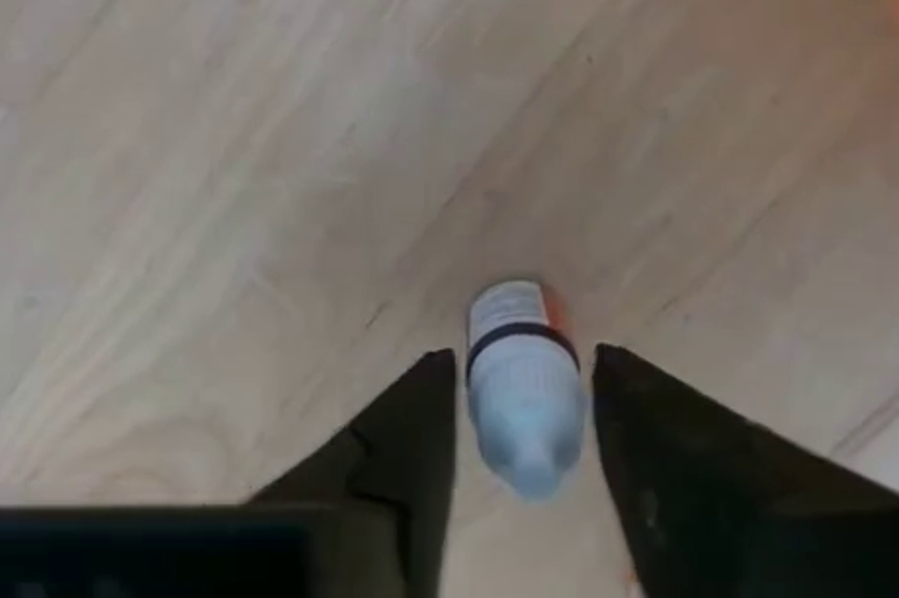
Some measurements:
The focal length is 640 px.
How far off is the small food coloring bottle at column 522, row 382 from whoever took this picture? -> I'd estimate 9.3 centimetres.
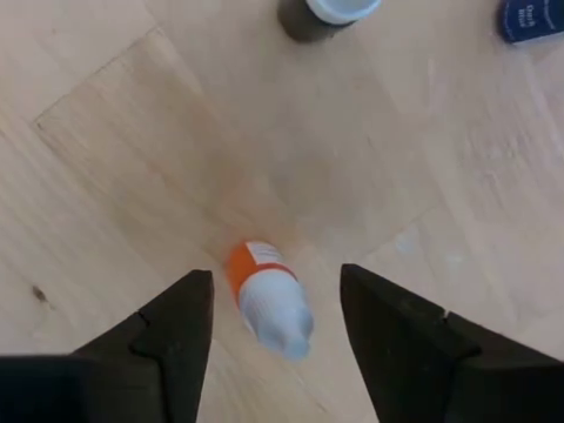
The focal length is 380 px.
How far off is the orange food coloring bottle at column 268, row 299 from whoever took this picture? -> I'd estimate 9.4 centimetres.
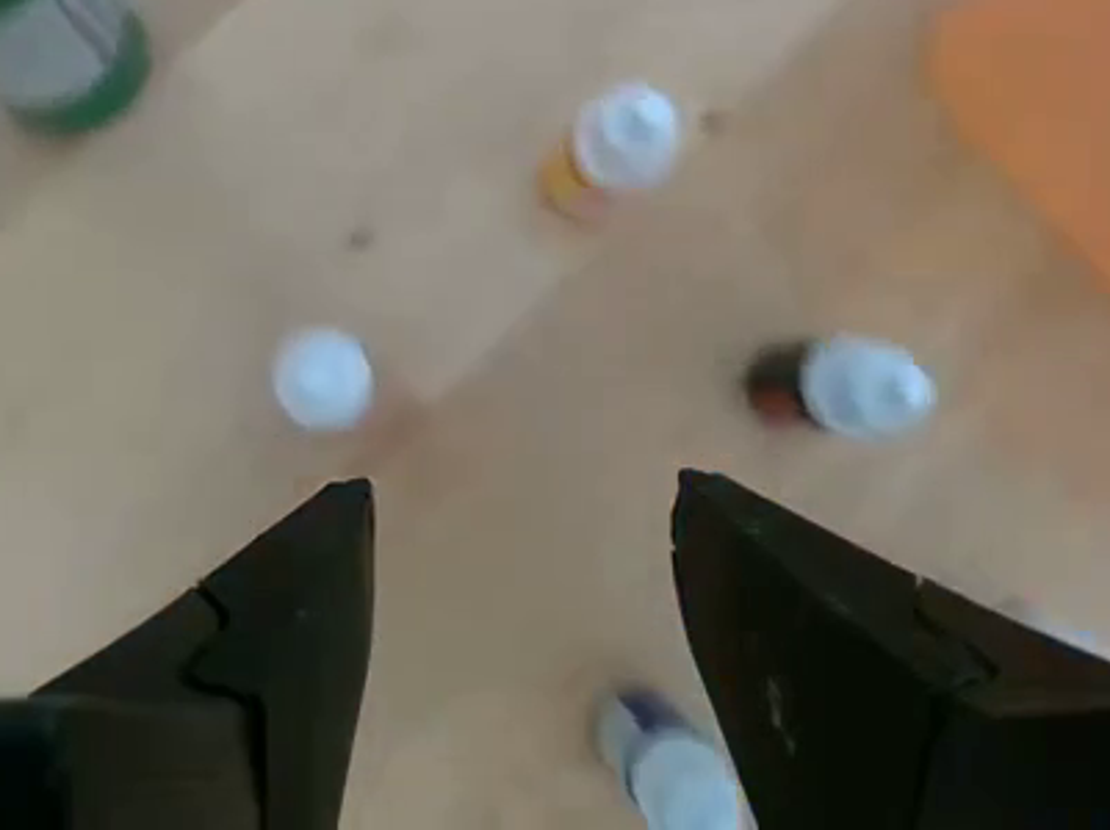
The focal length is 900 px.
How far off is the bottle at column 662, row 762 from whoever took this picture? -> I'd estimate 17.0 centimetres.
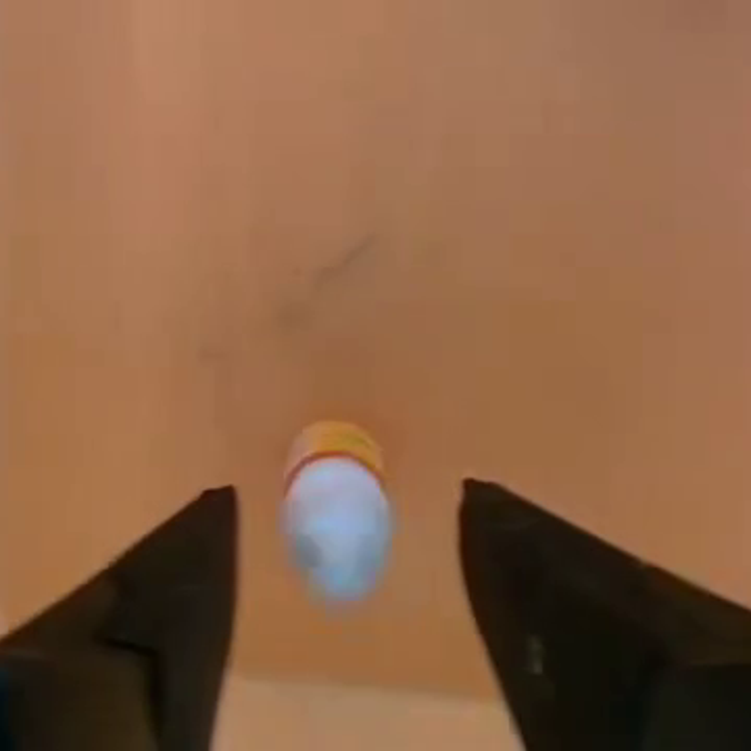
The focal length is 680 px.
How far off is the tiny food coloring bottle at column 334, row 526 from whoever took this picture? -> I'd estimate 9.8 centimetres.
